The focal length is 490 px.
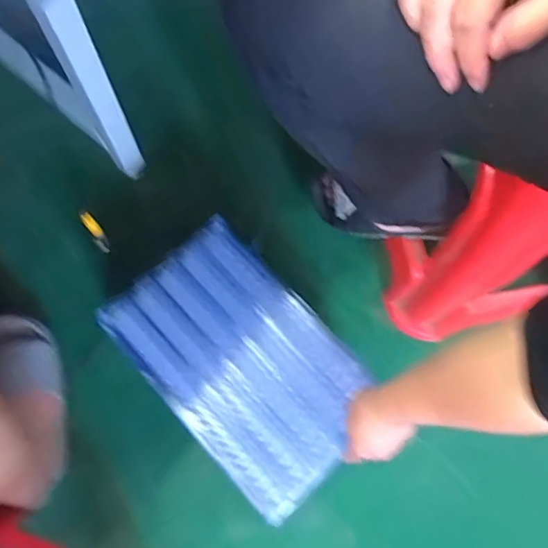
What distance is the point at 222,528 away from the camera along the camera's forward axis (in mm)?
769

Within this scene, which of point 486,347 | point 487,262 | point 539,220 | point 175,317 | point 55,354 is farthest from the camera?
point 55,354

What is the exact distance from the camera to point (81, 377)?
31.07 inches

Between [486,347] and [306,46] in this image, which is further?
[486,347]

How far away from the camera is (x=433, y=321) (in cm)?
84.6

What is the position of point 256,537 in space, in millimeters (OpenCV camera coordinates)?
(-28, 422, 789)

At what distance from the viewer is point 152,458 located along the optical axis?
0.775 meters

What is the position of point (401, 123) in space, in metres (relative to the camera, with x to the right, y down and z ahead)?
(0.112, -0.131, 0.431)

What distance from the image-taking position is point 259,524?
0.794 m

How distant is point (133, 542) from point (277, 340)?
36.2 centimetres

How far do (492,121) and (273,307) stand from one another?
1.379ft

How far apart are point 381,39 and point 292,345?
1.466 feet

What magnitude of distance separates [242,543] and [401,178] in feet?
1.995

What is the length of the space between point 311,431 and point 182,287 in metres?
0.275

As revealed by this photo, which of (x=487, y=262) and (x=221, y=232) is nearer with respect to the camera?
(x=487, y=262)

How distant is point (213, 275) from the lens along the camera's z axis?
73.5 centimetres

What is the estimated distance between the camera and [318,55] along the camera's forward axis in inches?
15.31

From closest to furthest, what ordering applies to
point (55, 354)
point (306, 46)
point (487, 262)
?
point (306, 46) → point (487, 262) → point (55, 354)

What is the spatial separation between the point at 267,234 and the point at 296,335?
363 mm

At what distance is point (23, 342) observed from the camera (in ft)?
2.515

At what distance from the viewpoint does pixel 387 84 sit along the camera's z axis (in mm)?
395

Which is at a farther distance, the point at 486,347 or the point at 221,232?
the point at 221,232

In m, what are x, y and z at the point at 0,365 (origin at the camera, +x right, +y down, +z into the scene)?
(-0.413, 0.138, 0.744)
